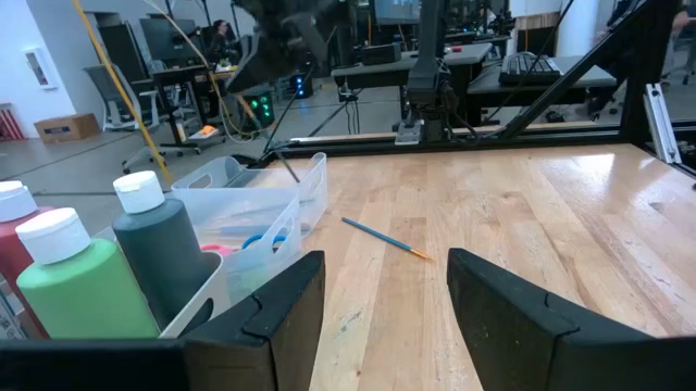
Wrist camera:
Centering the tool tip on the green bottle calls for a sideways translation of six inches to the left.
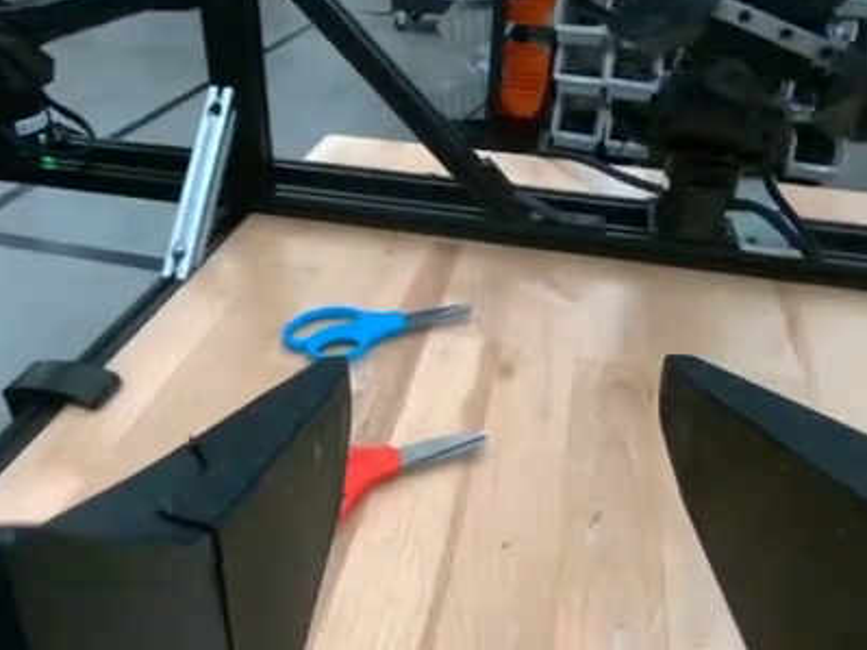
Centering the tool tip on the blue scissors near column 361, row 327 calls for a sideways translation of two inches to the left.
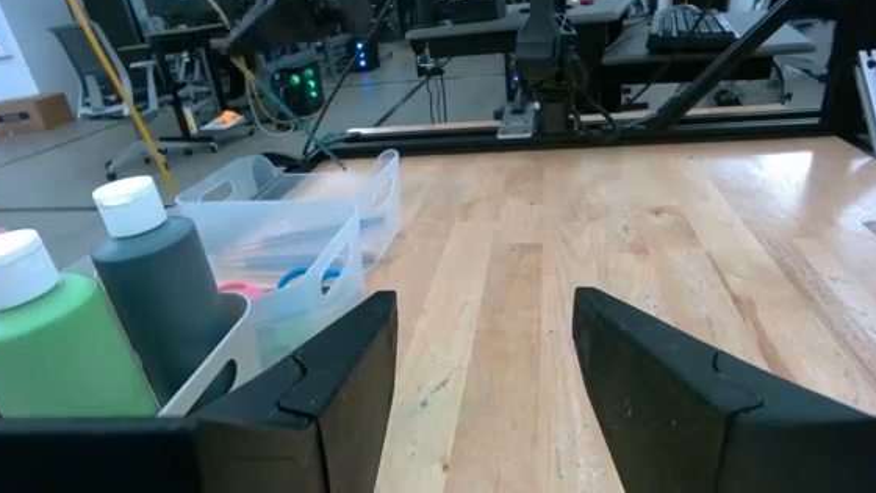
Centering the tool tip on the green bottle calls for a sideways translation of six inches to the left.
